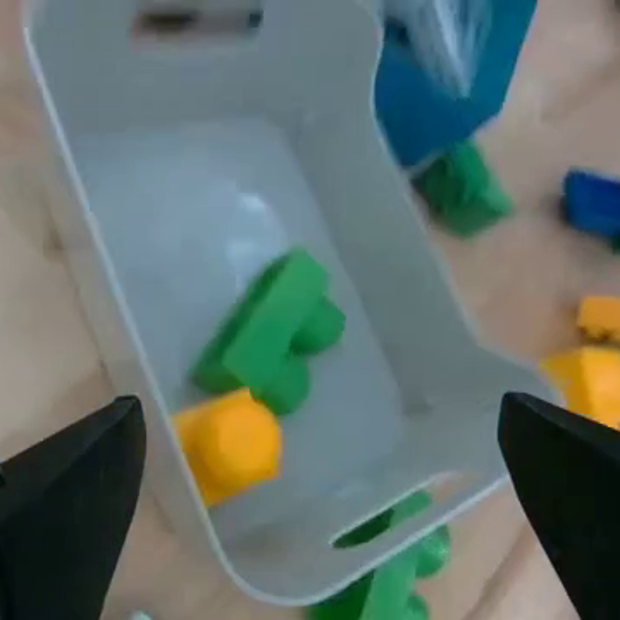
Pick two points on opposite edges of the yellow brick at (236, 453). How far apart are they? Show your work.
Physical span ≈ 3.1 cm
Endpoints: (214, 399), (250, 486)
Apparent span = √((250 - 214)² + (486 - 399)²) = 94 px
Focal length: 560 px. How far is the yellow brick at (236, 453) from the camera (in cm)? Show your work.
Depth = focal length × physical span / apparent span = 560 × 3.1 / 94 = 18.5 cm
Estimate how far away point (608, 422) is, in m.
0.278
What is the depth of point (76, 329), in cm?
21.8
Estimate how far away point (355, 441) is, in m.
0.248
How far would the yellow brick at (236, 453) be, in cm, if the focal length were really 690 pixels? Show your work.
Depth = focal length × physical span / apparent span = 690 × 3.1 / 94 = 22.8 cm
